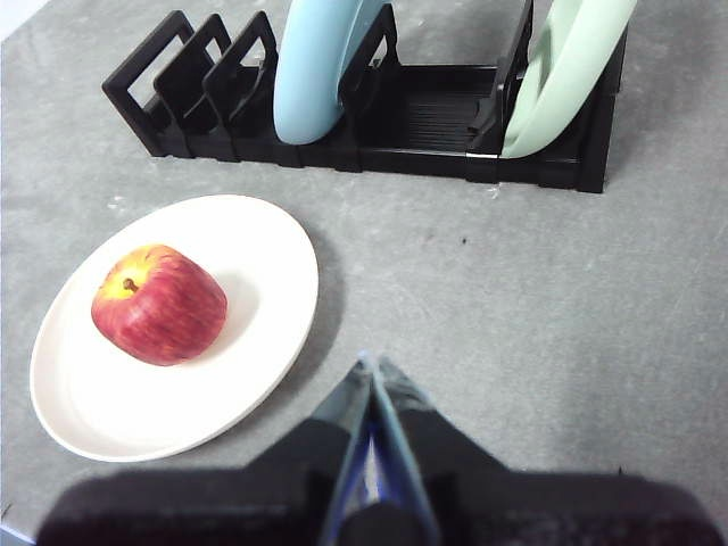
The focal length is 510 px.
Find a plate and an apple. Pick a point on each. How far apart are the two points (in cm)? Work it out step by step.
Plate: at (262, 263), depth ≈ 36.8 cm
Apple: at (158, 304), depth ≈ 29.0 cm
Gap in the image plane ≈ 4.8 cm
Depth gap = 36.8 − 29.0 = 7.8 cm
Straight-line distance = √(gap in the image plane² + depth gap²) = √(4.8² + 7.8²) = 9.2 cm
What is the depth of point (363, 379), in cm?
11.4
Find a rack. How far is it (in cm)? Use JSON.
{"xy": [421, 120], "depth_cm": 42.5}
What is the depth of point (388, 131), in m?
0.423
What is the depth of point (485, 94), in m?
0.423
